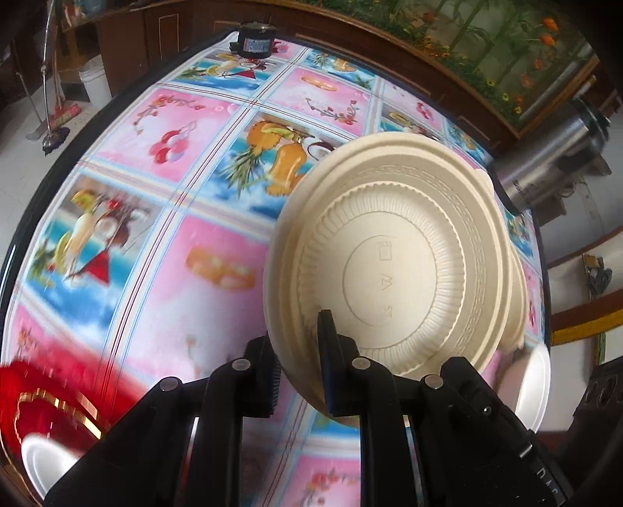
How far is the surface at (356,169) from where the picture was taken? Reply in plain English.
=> Close to 4.3 in.
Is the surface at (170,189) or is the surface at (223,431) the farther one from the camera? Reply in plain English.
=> The surface at (170,189).
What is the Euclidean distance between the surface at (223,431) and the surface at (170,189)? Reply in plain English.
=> That's roughly 7.1 in.
